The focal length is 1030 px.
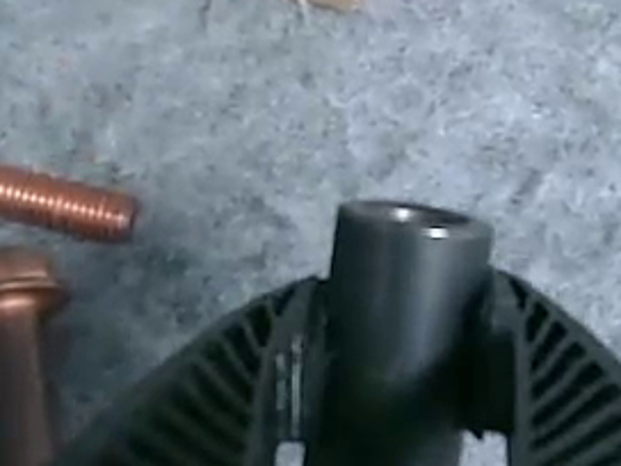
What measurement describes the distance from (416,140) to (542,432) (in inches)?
4.80

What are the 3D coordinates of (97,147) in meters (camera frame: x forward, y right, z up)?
(0.211, -0.042, 0.017)

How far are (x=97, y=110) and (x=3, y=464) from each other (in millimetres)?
71

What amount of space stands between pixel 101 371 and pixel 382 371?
7.9 centimetres

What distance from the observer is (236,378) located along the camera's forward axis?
0.364 feet

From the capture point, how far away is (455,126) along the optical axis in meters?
0.219

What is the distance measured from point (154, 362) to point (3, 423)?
26mm

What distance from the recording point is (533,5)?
0.775 ft

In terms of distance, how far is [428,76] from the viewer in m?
0.224

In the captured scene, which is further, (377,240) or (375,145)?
(375,145)

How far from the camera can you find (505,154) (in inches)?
8.50

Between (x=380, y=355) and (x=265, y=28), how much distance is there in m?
0.120

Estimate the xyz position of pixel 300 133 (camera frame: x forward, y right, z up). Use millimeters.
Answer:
(215, -2, 21)

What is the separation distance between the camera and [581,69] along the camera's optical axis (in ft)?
0.748

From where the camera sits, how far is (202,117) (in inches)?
8.48

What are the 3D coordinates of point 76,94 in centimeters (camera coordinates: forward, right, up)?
(21.6, -4.7, 2.8)

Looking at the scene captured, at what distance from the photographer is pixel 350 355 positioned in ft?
0.415

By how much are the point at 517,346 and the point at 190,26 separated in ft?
0.445

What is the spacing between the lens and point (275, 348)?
0.115 meters

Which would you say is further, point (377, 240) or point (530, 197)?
point (530, 197)
